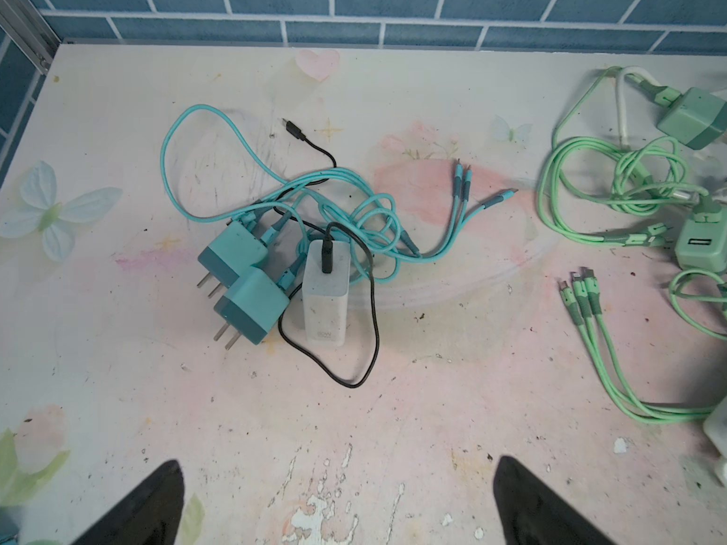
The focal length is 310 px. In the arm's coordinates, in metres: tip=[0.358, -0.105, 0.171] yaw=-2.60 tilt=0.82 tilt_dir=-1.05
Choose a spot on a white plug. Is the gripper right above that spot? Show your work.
White plug: pixel (325, 287)
Where the gripper would land: (329, 436)
Offset right in the image ≈ -0.002 m
Offset up in the image ≈ 0.090 m
Image right, in the arm's axes = (cos(yaw), sin(yaw)) = (cos(-2.60), sin(-2.60)) = (-0.857, -0.516)
Image up, in the arm's axes = (-sin(yaw), cos(yaw)) = (0.516, -0.857)
Move = offset right · image right + offset up · image up = -0.002 · (-0.857, -0.516) + 0.090 · (0.516, -0.857) = (0.048, -0.076) m
Target = tip + move = (0.358, -0.105) + (0.048, -0.076) = (0.406, -0.181) m
Distance to move = √(0.048² + (-0.076)²) = 0.090 m
Lined up (within 0.02 m)? 0.090 ≥ 0.02, so no
